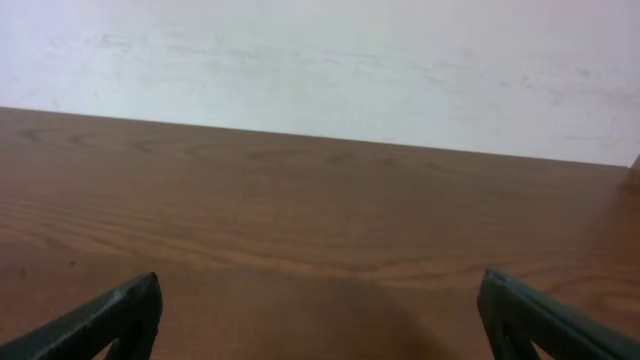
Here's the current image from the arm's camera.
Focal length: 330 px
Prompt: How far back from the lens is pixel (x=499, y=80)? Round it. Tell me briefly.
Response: Approximately 20in.

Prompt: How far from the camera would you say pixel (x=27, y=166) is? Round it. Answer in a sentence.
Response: I'd say 18in.

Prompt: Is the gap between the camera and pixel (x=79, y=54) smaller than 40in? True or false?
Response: true

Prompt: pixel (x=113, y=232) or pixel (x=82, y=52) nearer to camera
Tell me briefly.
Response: Pixel (x=113, y=232), I think.

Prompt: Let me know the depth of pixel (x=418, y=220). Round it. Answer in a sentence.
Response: The camera is 16in from pixel (x=418, y=220).

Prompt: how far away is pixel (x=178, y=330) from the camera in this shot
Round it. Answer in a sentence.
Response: I'd estimate 10in.

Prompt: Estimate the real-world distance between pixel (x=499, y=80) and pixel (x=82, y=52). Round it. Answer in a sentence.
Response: My estimate is 28in.

